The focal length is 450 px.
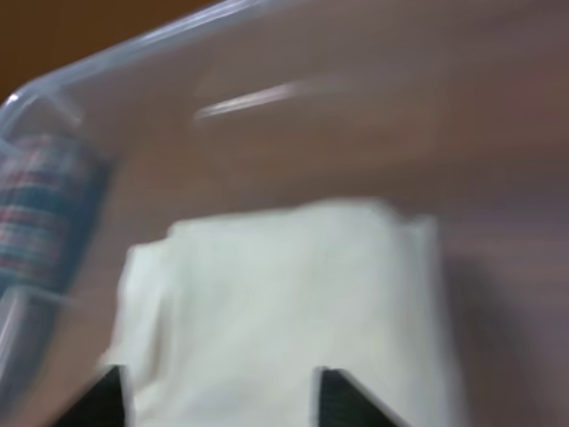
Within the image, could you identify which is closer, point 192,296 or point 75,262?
point 192,296

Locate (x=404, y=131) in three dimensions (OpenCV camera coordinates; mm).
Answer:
(68, -47, 270)

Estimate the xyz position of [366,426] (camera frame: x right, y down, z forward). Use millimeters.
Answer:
(12, 31, 68)

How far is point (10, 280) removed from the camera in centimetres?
20.9

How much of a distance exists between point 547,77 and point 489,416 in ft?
0.562

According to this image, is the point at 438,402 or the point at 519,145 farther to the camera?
the point at 519,145

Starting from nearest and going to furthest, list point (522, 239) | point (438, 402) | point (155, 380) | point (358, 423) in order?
point (358, 423) → point (438, 402) → point (155, 380) → point (522, 239)

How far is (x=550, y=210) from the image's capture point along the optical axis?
0.705ft

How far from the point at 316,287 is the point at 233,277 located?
0.109ft

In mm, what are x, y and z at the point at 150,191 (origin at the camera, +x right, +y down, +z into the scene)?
(-105, -18, 346)

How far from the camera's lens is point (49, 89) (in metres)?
0.208

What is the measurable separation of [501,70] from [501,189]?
7.6cm

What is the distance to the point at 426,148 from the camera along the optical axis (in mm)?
258

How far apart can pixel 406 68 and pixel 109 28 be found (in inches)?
12.30

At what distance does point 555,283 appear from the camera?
0.200m

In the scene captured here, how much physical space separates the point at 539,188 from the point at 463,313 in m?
0.069

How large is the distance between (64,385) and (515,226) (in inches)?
11.33

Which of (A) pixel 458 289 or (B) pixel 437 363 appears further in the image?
(A) pixel 458 289

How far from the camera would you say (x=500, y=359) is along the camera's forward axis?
0.194 meters

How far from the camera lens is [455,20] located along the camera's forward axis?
11.61 inches

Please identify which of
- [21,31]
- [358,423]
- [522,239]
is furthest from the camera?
[21,31]

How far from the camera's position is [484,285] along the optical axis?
21.1 cm

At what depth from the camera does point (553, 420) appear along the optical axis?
17.8 centimetres
